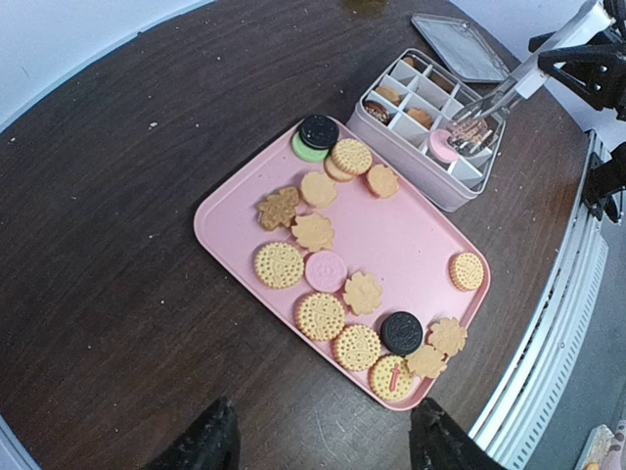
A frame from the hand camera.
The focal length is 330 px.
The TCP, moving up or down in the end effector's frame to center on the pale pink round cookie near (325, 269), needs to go 7.3 cm down.
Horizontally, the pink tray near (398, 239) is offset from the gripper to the right.
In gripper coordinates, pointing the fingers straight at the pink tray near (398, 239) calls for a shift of 8.4 cm right and 5.9 cm down.
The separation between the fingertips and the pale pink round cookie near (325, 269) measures 24.1 cm.
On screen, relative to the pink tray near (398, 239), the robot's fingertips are lower.
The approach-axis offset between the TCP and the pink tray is 27.7 cm.
